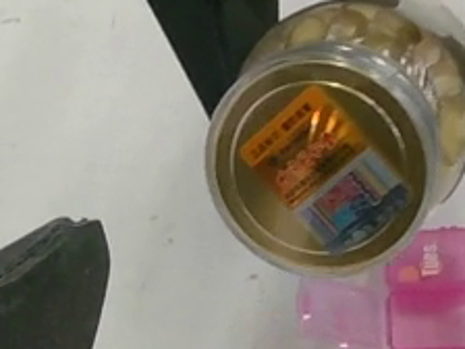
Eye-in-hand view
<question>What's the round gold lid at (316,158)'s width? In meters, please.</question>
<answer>0.038 m.</answer>
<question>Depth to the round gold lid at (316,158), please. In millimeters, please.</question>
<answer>138 mm.</answer>
